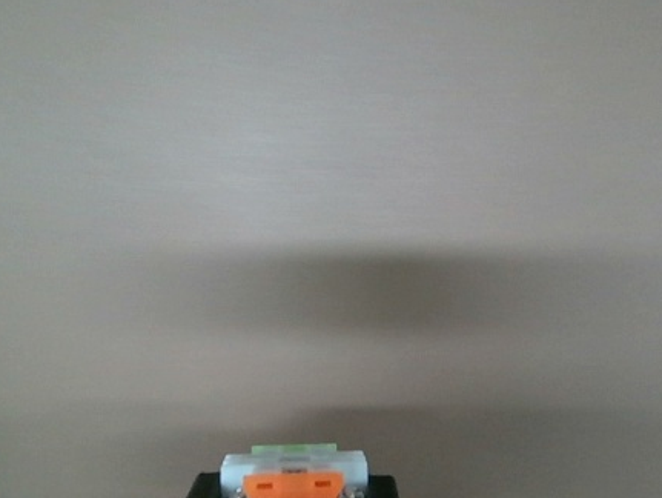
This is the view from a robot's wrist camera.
camera depth of the surface at <2, 120>	22.3 centimeters.
the surface at <529, 394> observed depth	22.5 centimeters.
the surface at <435, 17> z-depth	21.8 centimeters.
measured depth of the surface at <630, 56>	21.7 centimeters.
the surface at <111, 252> depth value	22.5 centimeters.
camera range to the surface at <272, 278>	22.5 centimeters.
